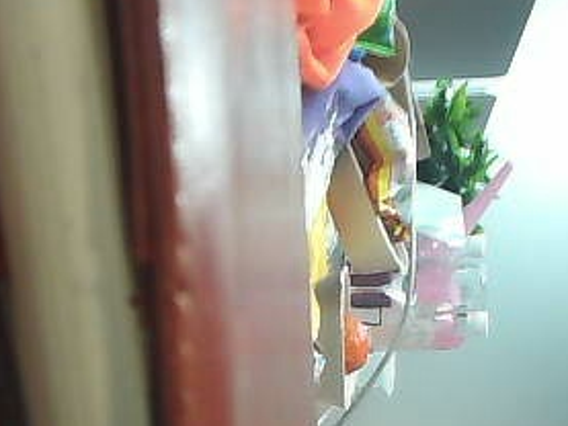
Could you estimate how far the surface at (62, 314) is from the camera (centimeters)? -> 6.2cm
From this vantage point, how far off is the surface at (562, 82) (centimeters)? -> 479.3cm
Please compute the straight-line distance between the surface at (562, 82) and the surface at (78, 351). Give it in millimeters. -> 4971mm
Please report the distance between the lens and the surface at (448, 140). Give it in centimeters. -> 158.6cm
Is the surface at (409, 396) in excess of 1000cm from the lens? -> no
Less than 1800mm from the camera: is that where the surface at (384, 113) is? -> yes
